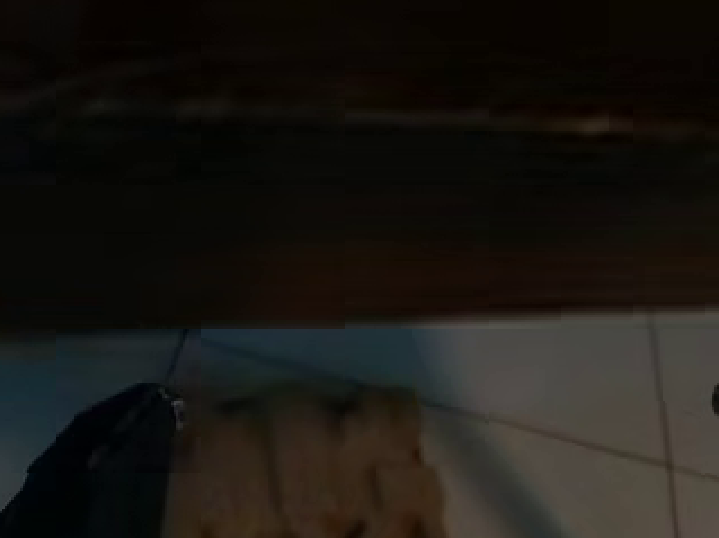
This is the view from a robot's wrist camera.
what is distance between the surface at (359, 462) and the surface at (251, 392)
Round it.
Answer: 14 cm
What's the z-distance of the surface at (377, 453) from the camera? Round it.
Answer: 83 cm
How far into the scene is the surface at (359, 462), counting from the camera? Round it.
Answer: 83 cm
Give the range difference of the surface at (251, 392) relative to the surface at (23, 14). Round it.
Answer: 75 cm
Check if the surface at (10, 32) is closer to camera than the surface at (478, 147). True or false?
Answer: true
Depth of the surface at (116, 30) from the viewer? Round it.
Answer: 16 cm
